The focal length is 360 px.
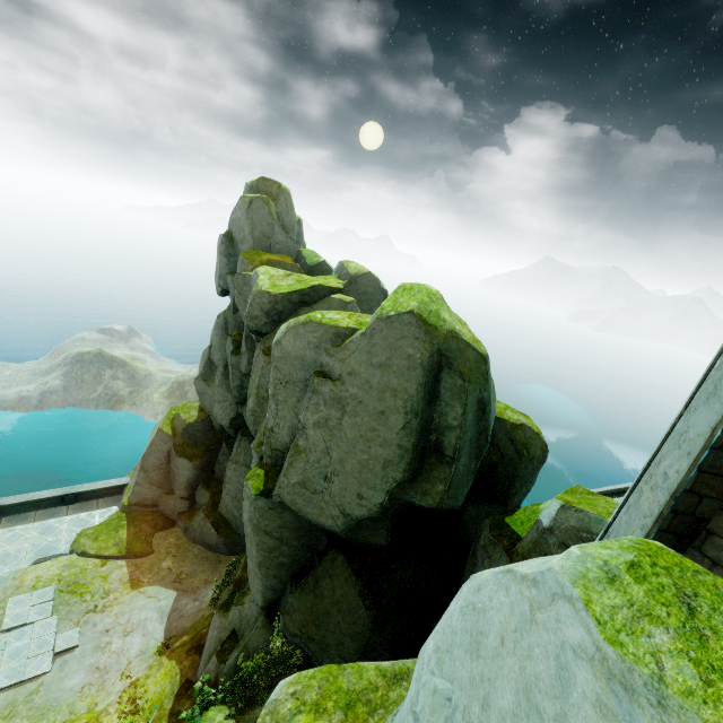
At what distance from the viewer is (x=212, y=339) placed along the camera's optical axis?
66.1 ft

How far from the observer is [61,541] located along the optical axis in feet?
66.0

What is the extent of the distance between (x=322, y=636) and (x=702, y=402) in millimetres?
8472

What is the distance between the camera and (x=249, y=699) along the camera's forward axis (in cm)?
751

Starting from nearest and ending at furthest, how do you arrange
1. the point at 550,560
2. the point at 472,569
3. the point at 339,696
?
the point at 550,560 → the point at 339,696 → the point at 472,569

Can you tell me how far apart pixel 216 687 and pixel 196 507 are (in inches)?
500

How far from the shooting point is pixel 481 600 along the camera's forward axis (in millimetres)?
2693

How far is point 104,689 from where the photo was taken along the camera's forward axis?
46.1ft

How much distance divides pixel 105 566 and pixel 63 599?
6.59 ft

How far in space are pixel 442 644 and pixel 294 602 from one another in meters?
7.35

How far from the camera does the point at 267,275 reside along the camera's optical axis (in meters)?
13.1

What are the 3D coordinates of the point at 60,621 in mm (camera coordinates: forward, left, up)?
(15938, 13273, -11480)

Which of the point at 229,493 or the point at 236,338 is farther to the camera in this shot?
the point at 229,493

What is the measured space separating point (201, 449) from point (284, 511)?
16.5m

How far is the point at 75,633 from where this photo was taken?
15.5 m

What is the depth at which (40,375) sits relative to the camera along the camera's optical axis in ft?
179

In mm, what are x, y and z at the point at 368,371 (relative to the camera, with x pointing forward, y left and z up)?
(7352, -149, -195)

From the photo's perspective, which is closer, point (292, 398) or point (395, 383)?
point (395, 383)

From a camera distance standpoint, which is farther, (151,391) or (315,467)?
(151,391)

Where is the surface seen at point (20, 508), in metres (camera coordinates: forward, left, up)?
(21.30, 20.07, -8.69)

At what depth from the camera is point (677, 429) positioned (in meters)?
5.41

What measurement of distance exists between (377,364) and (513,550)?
16.1 feet

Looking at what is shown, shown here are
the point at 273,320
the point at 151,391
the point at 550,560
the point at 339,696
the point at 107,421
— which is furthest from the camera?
the point at 151,391
